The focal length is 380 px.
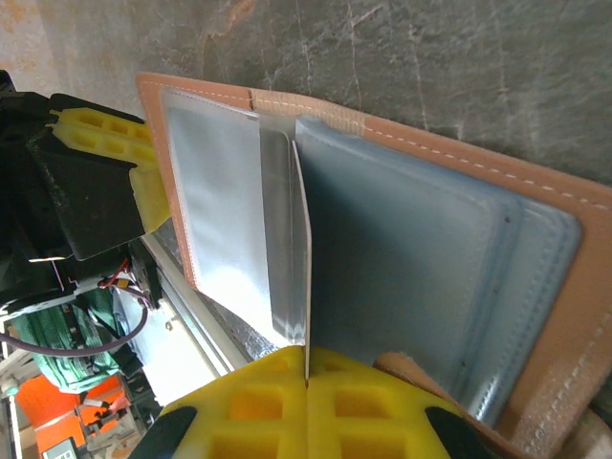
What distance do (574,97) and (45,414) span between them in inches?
161.99

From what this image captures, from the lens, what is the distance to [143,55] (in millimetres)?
205

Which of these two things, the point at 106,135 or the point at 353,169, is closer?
the point at 353,169

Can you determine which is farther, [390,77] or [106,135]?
[106,135]

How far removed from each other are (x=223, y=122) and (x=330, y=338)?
76 mm

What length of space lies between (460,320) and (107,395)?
3887mm

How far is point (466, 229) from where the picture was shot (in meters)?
0.072

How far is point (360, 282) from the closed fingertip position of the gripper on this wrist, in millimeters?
25

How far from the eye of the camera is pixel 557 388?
69mm

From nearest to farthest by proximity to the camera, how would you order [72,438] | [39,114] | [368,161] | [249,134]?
[368,161] < [249,134] < [39,114] < [72,438]

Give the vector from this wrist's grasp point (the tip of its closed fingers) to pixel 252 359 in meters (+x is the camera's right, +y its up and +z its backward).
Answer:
(-0.035, -0.045, -0.132)

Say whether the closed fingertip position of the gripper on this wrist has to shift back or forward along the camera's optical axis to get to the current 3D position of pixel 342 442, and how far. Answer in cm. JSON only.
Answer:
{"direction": "back", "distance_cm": 3.8}

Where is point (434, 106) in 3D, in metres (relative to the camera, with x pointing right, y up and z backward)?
(0.025, 0.024, -0.075)

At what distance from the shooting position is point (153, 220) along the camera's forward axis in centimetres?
17.1

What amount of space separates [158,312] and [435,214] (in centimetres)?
43.2

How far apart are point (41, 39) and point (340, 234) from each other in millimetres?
677

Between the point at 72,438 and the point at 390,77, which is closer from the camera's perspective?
the point at 390,77

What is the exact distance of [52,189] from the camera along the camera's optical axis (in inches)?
5.77

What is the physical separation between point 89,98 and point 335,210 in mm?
389

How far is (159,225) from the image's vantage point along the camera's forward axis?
0.572 ft

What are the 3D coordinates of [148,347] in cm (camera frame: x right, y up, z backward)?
(-27.6, -20.7, -63.6)

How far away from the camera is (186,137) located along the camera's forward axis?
0.132 meters

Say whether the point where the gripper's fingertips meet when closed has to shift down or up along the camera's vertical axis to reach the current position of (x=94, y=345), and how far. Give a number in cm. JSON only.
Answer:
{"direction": "down", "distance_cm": 22.8}

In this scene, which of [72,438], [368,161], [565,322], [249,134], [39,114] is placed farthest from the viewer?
[72,438]

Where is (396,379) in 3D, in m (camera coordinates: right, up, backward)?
(0.017, -0.030, -0.073)

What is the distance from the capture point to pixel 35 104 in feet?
0.517

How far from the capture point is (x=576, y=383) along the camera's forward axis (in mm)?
67
